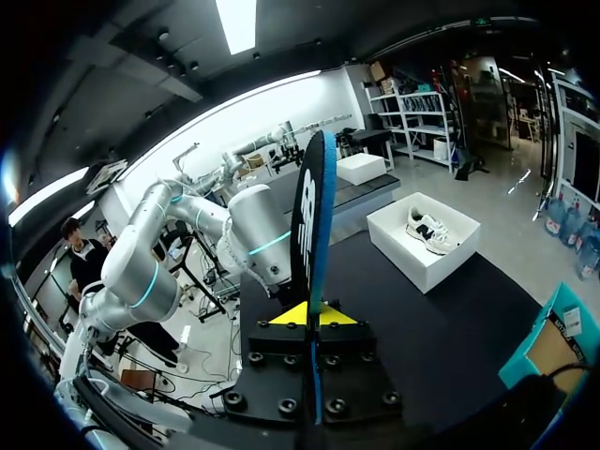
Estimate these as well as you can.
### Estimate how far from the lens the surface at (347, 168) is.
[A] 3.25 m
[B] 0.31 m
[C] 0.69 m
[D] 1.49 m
[D] 1.49 m

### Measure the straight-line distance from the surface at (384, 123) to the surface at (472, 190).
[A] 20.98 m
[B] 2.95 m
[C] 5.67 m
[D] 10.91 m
[B] 2.95 m

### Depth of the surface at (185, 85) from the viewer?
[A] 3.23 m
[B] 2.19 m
[B] 2.19 m

